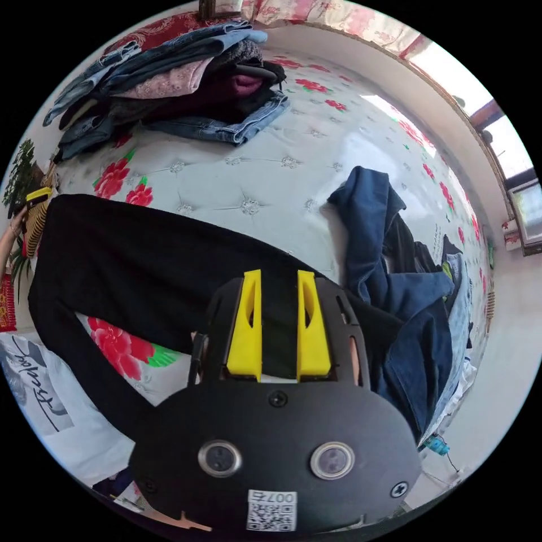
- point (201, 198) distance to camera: 24.1 centimeters
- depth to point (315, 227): 26.2 centimeters
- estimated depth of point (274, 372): 22.8 centimeters
